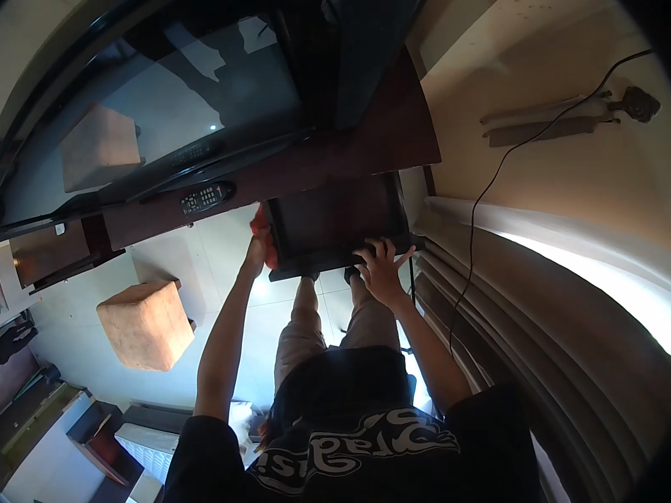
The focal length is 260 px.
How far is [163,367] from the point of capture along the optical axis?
99.5 centimetres

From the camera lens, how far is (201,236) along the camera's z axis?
128.2 centimetres

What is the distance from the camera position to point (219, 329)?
0.426 metres

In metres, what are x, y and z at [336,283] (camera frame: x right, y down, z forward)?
(0.004, 0.169, 1.359)

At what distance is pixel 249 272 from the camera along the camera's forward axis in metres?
0.529

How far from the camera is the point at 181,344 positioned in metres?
1.190

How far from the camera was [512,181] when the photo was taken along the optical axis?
585mm

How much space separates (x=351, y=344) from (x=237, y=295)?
371 mm

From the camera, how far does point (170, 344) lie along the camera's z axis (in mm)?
1090

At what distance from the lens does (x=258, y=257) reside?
0.544m

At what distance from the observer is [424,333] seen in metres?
0.474

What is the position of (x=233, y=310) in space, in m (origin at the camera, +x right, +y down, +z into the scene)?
(-0.197, 0.115, 0.467)

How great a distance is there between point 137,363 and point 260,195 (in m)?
1.245

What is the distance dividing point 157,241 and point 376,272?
4.448 feet

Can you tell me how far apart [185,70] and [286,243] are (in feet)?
1.734

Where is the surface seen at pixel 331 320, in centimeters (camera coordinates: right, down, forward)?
(-2.0, 38.5, 141.0)

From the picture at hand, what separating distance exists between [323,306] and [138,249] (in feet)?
4.122

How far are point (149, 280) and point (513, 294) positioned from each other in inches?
74.50
